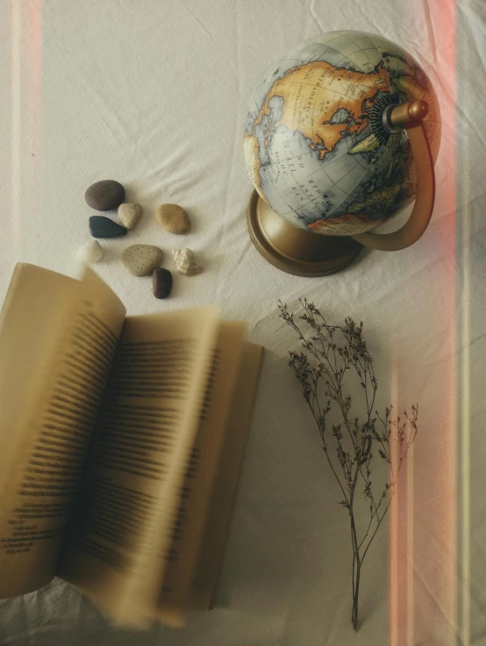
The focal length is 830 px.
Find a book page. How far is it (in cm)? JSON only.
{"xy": [139, 462], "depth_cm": 48.2}
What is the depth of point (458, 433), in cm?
57.9
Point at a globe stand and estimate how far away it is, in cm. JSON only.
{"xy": [296, 244], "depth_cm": 58.0}
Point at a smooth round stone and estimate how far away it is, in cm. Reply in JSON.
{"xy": [141, 259], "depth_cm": 59.1}
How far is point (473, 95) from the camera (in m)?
0.63
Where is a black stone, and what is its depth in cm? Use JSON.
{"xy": [104, 195], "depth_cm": 59.9}
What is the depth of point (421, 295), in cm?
59.8
